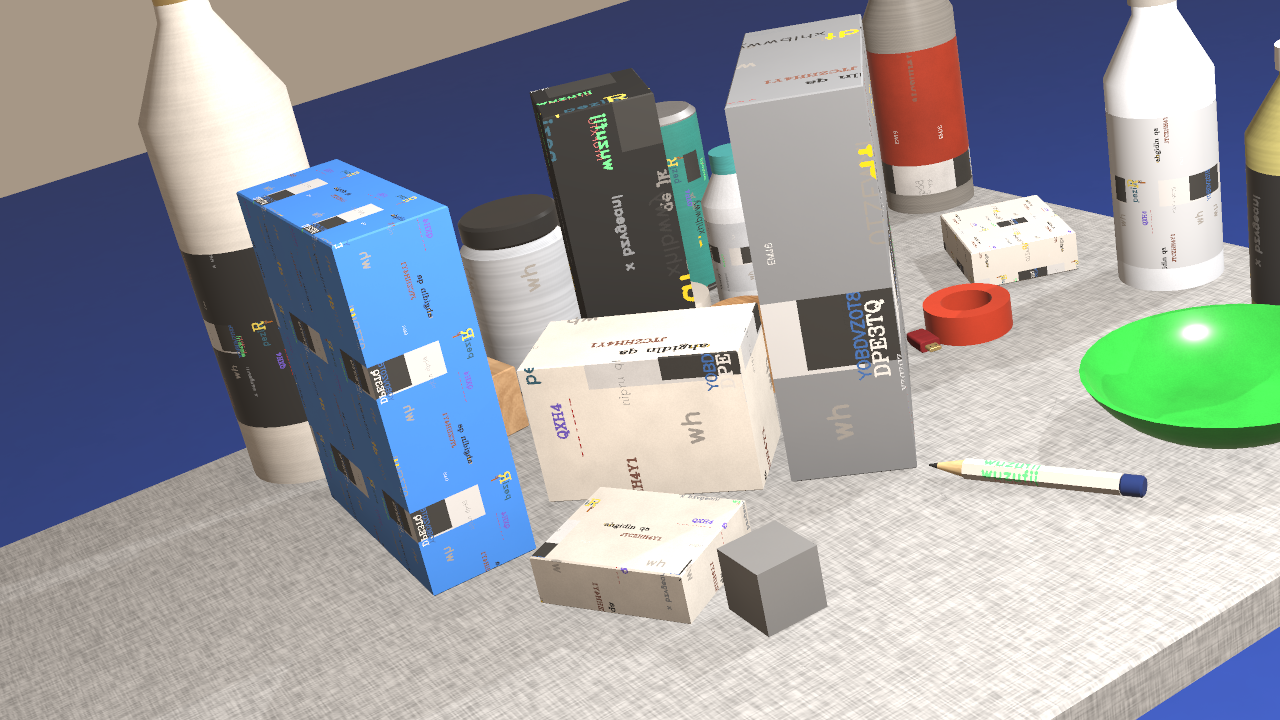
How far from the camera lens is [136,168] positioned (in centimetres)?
498.6

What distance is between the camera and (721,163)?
1042 mm

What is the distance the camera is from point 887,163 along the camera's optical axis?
118.5 centimetres

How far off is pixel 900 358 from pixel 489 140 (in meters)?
3.711

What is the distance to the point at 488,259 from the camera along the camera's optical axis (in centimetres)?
97.1

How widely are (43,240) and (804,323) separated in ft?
13.148

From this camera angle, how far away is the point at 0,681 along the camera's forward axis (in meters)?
0.811

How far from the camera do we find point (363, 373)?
76.0cm

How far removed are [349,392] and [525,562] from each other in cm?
12.9

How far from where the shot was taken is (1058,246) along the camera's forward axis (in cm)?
101.8

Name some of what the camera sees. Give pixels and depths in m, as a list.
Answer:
- box (639,553): 0.747 m

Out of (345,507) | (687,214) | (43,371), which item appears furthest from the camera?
(43,371)

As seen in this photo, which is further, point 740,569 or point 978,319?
point 978,319

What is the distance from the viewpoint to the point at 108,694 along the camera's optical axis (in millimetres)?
778

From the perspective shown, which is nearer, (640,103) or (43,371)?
(640,103)

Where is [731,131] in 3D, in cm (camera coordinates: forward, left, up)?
(76.0, -4.5, 11.3)

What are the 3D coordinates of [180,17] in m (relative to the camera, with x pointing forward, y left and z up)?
(0.873, 0.260, 0.194)

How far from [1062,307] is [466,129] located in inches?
147.76
